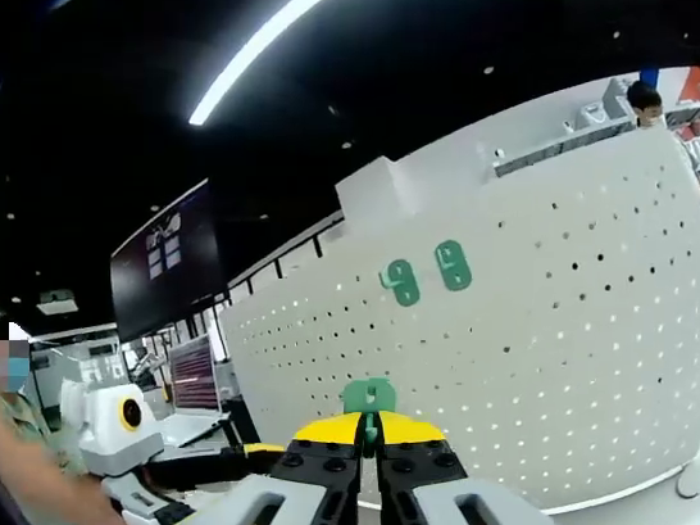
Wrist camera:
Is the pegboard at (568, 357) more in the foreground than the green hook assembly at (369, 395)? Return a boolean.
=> false
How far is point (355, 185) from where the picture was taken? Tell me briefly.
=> The camera sees point (355, 185) at a depth of 307.6 centimeters.
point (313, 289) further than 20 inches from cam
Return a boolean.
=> false
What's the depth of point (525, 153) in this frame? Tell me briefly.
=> From the lens, point (525, 153) is about 169.7 centimeters away.
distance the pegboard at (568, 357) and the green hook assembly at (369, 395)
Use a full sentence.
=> The green hook assembly at (369, 395) lies at a distance from the pegboard at (568, 357) of about 18.3 centimeters.
